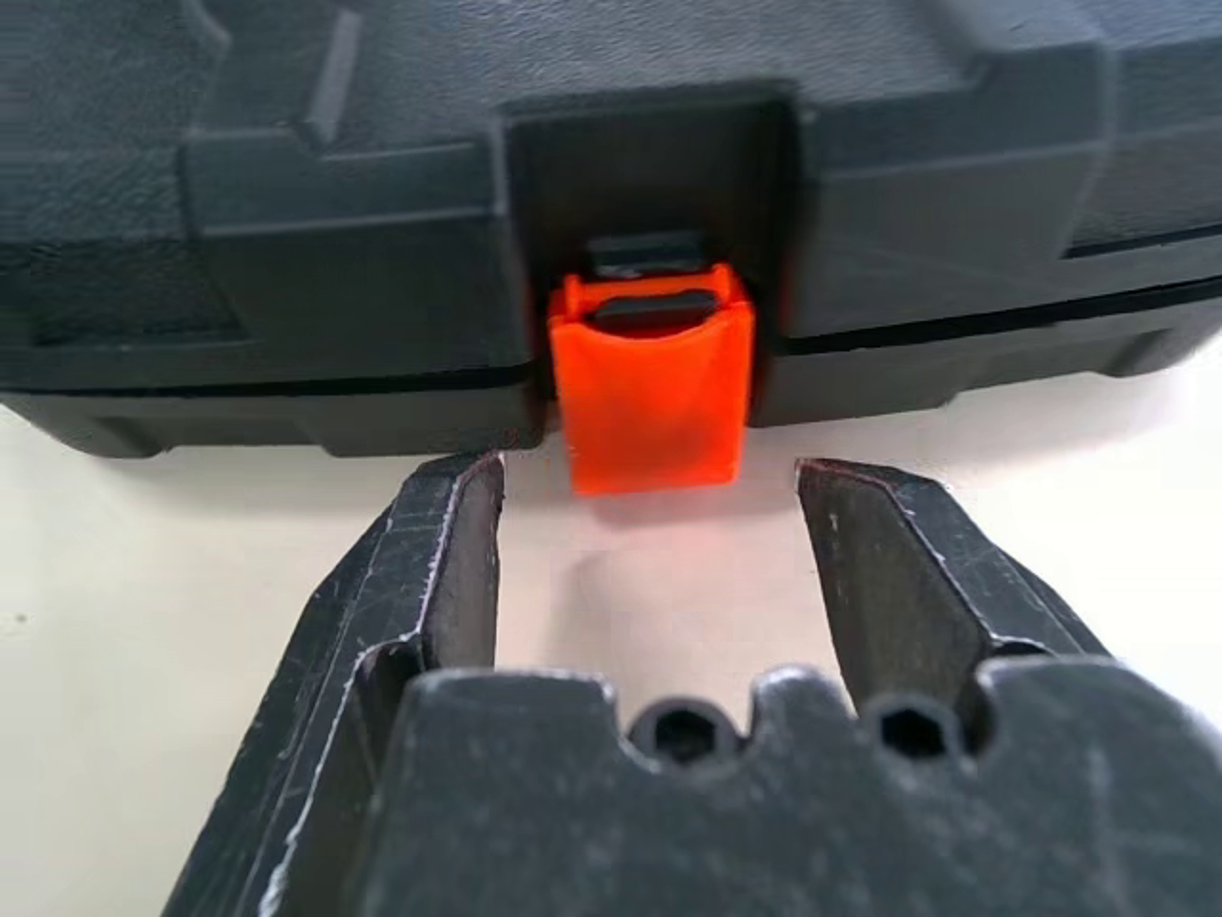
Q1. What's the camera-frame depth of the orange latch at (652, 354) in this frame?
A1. 9.6 centimetres

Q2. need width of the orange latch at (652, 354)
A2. 2.5 centimetres

